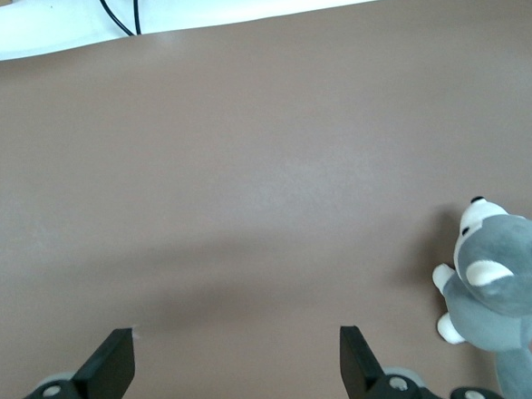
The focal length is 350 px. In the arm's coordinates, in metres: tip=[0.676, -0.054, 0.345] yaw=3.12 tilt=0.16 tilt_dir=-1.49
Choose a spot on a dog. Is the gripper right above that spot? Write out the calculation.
Dog: at (498, 303)
Going straight down, the gripper lands at: (255, 256)
Gap right in the picture ≈ 0.267 m
Gap up in the picture ≈ -0.042 m
Picture right, in the arm's axes = (cos(yaw), sin(yaw)) = (cos(3.12), sin(3.12)) = (-1.000, 0.022)
Picture up, in the arm's axes = (-sin(yaw), cos(yaw)) = (-0.022, -1.000)
Move = gap right * picture right + gap up * picture up = 0.267 * (-1.000, 0.022) + (-0.042) * (-0.022, -1.000) = (-0.266, 0.048) m
New position = tip + move = (0.676, -0.054) + (-0.266, 0.048) = (0.410, -0.006) m
Length of the move = sqrt((-0.266)^2 + 0.048^2) = 0.270 m
Lined up (within 0.02 m)? 0.270 >= 0.02, so no
